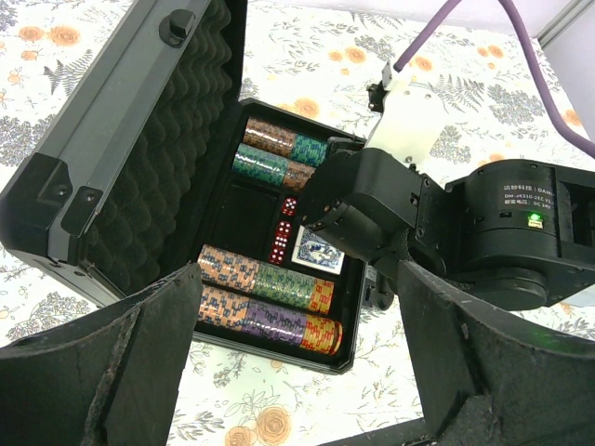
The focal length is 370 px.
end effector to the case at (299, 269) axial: 16.9 centimeters
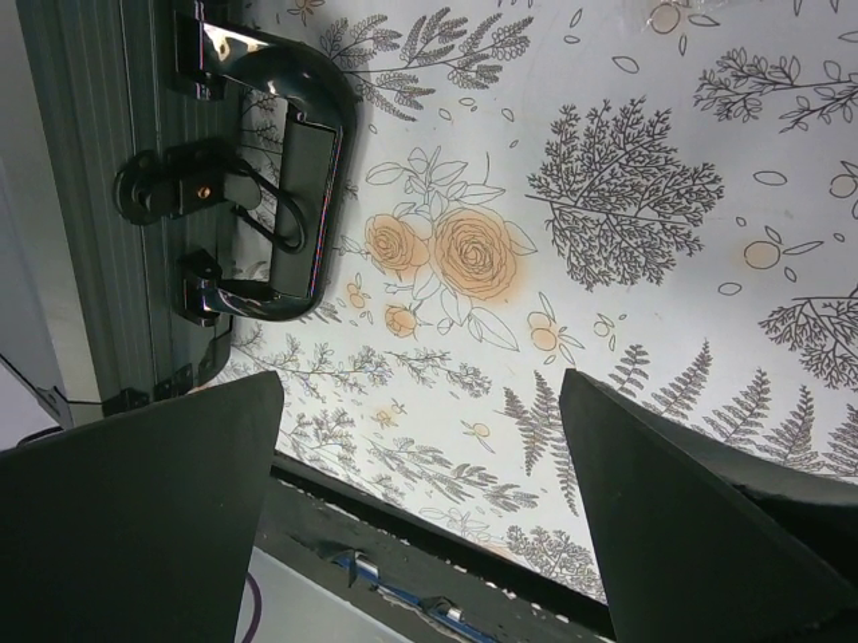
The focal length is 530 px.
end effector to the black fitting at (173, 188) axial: 9.8 centimeters
